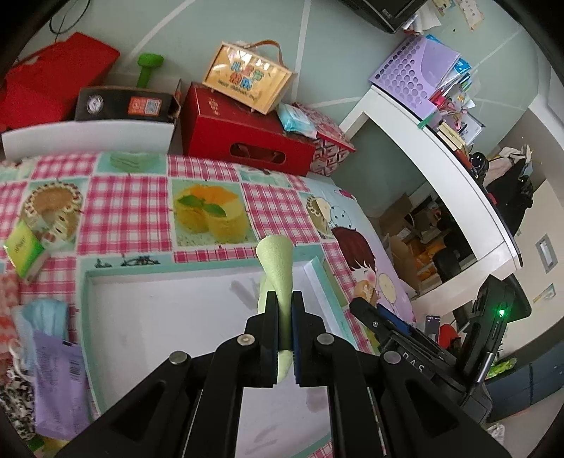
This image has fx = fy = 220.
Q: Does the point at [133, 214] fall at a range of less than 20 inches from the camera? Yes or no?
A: yes
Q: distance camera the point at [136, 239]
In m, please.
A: 0.207 metres
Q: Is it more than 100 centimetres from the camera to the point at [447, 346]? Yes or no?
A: no
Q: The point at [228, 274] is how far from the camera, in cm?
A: 24.3 centimetres
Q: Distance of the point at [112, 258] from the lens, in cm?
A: 18.0 centimetres
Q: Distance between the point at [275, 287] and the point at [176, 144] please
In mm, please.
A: 403 millimetres
